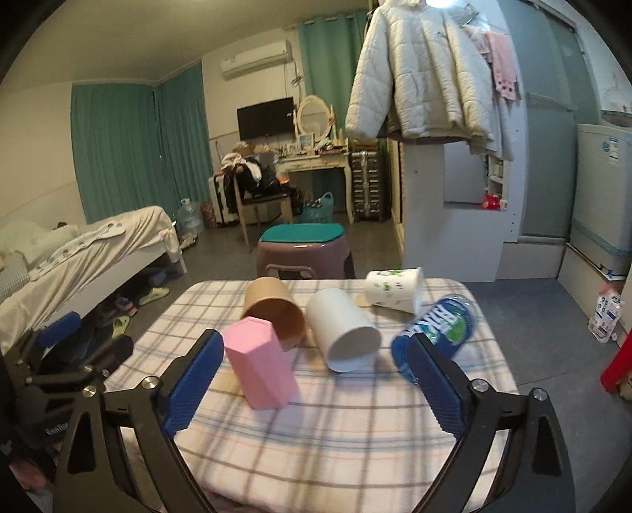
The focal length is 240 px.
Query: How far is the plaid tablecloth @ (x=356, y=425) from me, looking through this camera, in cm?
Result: 20.6 cm
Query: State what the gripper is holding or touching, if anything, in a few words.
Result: nothing
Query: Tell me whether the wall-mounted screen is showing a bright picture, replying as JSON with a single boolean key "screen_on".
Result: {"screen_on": false}
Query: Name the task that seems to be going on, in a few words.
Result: picking up or sorting tabletop items
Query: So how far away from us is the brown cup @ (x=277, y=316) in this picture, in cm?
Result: 38.6 cm
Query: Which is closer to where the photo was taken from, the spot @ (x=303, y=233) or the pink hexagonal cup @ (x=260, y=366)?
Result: The pink hexagonal cup
